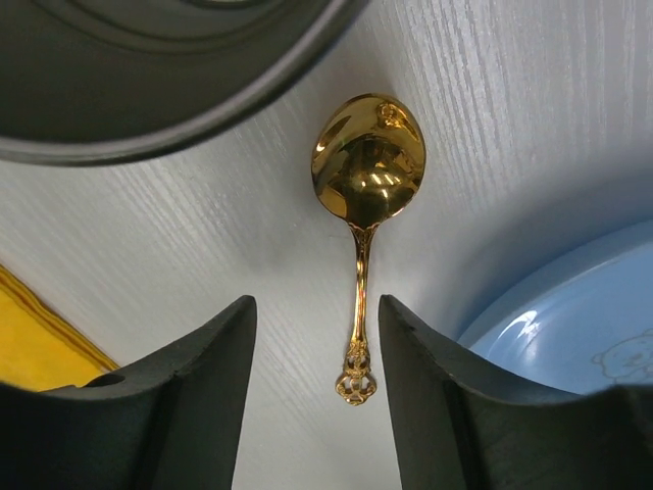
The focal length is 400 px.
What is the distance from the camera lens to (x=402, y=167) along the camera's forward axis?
0.121 m

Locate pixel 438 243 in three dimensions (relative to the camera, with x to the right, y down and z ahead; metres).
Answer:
(0.042, -0.002, 0.149)

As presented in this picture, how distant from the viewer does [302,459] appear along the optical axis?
253 mm

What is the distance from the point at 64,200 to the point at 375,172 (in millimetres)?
110

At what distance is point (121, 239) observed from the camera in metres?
0.151

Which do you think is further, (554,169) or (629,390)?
(554,169)

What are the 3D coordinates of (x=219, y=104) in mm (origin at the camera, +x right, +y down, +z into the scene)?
(-32, -43, 120)

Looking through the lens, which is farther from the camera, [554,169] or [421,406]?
[554,169]

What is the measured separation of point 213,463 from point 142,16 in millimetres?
115

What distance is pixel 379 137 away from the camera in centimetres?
11.6

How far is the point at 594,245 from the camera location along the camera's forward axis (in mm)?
146

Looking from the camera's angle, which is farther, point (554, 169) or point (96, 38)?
point (554, 169)

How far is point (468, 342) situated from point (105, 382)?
135 millimetres

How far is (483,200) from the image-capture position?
0.138 meters

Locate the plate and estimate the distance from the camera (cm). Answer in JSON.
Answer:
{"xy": [572, 317], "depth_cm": 16.5}

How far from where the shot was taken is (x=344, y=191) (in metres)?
0.126

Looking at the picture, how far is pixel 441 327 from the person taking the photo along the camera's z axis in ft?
0.578

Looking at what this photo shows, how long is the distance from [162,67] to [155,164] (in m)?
0.032
